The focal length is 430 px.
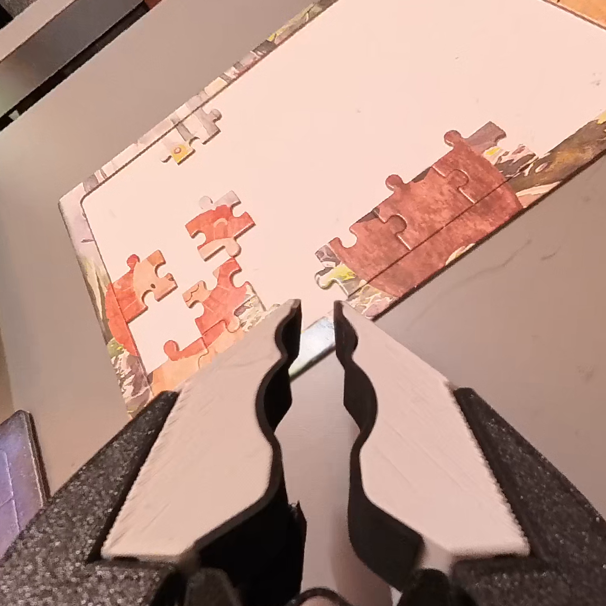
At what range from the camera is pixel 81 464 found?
8.05 inches

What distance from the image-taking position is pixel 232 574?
67 mm

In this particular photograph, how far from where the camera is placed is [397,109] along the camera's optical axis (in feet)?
0.760

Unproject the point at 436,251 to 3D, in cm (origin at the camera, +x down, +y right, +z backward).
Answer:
(-2.0, 5.9, -18.5)

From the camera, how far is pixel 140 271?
25.0 centimetres

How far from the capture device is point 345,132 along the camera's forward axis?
239 mm

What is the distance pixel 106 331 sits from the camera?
239mm

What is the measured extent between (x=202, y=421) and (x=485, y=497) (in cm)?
5.5

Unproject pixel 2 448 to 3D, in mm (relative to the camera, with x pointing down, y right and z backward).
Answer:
(78, -155, -223)

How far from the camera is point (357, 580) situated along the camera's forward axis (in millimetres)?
137

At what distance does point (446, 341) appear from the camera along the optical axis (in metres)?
0.166

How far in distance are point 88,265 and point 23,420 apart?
0.315ft

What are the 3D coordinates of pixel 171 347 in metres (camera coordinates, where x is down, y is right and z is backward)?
(0.024, -0.065, -0.216)

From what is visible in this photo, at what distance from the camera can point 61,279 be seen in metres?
0.273
